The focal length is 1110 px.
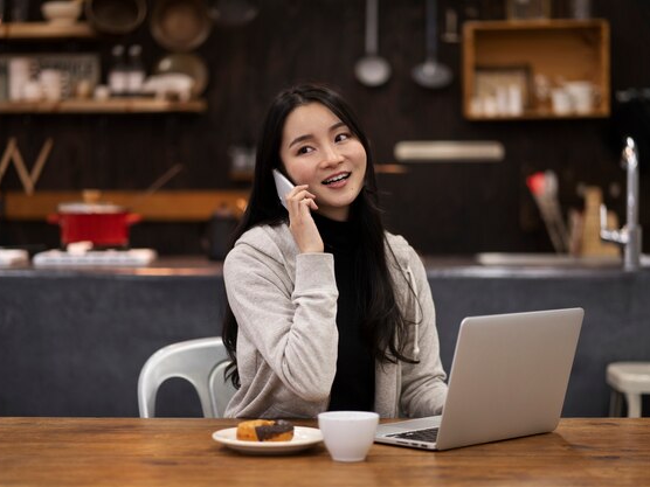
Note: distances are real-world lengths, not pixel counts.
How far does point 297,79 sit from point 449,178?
35.5 inches

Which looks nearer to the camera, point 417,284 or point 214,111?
point 417,284

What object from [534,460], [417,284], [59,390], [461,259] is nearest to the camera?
[534,460]

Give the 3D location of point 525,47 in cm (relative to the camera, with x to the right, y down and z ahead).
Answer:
(98, -96, 545)

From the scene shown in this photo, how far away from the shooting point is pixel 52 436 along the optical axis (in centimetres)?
175

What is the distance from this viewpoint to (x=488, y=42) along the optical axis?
5449 millimetres

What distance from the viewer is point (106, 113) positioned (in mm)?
5643

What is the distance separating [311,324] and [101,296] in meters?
1.88

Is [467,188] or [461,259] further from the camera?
[467,188]

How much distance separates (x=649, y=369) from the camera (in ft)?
11.2

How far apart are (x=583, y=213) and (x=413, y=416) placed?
3.31 metres

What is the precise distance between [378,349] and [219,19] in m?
3.48

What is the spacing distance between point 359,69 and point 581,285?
7.35 feet

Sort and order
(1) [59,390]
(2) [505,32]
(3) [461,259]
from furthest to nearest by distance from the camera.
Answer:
(2) [505,32]
(3) [461,259]
(1) [59,390]

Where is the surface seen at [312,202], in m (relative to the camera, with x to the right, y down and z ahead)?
(-0.02, -0.08, 2.07)

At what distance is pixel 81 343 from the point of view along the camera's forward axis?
3690 mm

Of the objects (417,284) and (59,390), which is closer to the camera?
(417,284)

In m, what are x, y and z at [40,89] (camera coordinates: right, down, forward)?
(-1.40, -0.76, 5.48)

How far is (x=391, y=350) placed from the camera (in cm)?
213

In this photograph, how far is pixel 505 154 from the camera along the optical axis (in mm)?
5480

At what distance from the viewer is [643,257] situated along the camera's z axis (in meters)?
4.26

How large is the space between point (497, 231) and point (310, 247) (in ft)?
11.7

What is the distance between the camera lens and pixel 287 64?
18.2 ft
